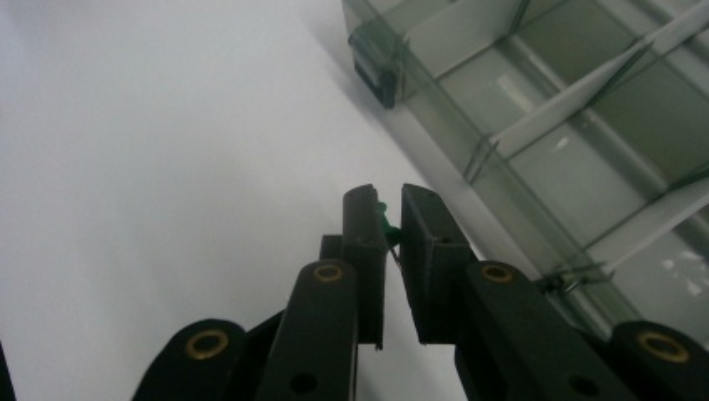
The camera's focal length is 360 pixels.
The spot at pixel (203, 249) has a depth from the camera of 15.7 cm.
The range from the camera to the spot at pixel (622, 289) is 13.6 cm.
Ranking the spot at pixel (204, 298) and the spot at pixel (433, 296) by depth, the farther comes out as the spot at pixel (204, 298).
